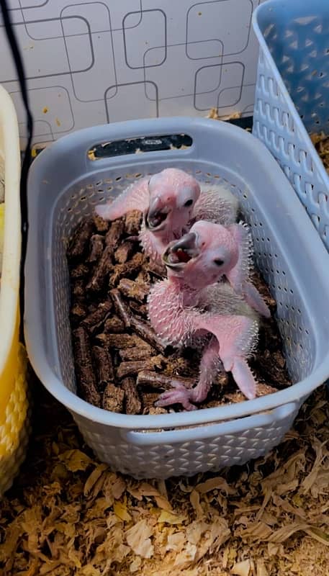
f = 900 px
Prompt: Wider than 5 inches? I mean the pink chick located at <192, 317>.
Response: No.

